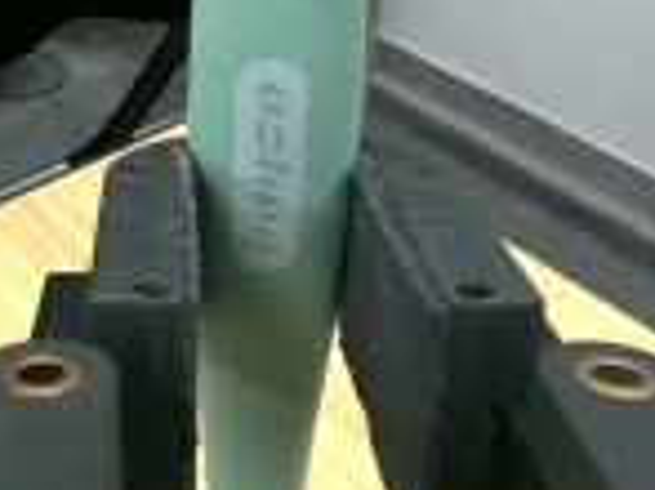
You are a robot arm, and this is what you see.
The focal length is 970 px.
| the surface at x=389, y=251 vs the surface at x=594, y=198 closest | surface at x=389, y=251 |
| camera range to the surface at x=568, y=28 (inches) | 64 |
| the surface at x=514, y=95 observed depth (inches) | 69 |
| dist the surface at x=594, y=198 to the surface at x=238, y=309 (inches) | 66 |
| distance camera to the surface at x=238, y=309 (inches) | 4 |
